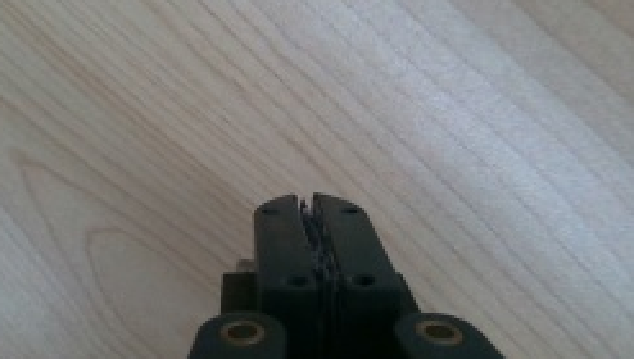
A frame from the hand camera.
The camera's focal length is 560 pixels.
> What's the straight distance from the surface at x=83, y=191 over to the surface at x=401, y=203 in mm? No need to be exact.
Straight line: 87 mm.
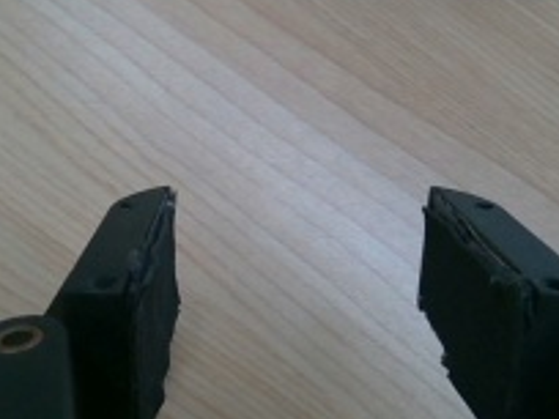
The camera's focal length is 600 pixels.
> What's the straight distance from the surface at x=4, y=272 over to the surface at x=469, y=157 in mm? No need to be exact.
Straight line: 143 mm.
